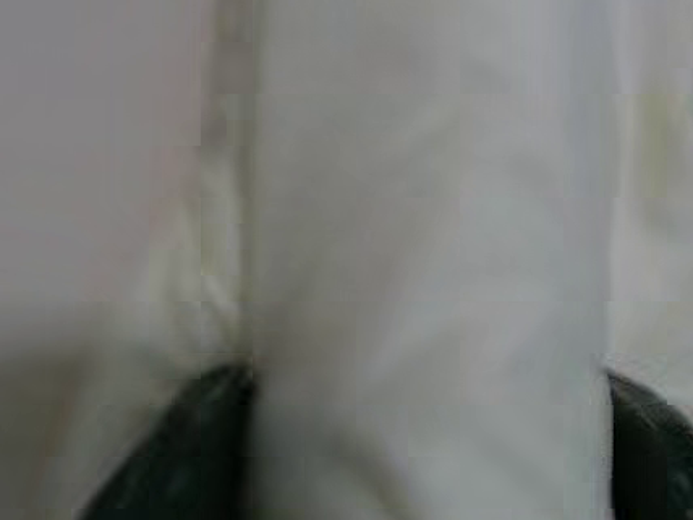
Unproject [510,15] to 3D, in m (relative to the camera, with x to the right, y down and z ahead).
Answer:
(0.023, -0.034, 0.091)

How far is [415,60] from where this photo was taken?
0.09 m

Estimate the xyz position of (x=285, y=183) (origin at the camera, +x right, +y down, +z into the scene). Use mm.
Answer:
(-9, -11, 99)

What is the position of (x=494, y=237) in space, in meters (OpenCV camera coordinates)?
(0.019, -0.003, 0.083)

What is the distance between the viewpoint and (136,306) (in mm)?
104

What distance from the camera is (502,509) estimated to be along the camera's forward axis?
0.07 m

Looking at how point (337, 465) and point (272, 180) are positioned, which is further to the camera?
point (272, 180)

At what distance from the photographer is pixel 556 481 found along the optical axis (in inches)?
2.95

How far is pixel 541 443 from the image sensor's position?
0.08m

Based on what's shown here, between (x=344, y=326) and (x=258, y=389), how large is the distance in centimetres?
1.8

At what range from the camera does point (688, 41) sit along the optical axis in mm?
129

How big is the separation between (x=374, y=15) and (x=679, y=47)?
0.07 m

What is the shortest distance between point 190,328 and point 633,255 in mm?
75

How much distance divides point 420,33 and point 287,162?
0.03 m

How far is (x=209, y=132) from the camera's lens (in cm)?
10.5

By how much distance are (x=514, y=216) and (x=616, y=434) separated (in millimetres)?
31

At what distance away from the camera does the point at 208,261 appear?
103 mm

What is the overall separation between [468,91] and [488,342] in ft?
0.11

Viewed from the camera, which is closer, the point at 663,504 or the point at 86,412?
the point at 663,504

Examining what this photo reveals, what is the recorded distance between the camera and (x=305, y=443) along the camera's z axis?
0.267ft

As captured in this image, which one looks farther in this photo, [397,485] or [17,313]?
[17,313]
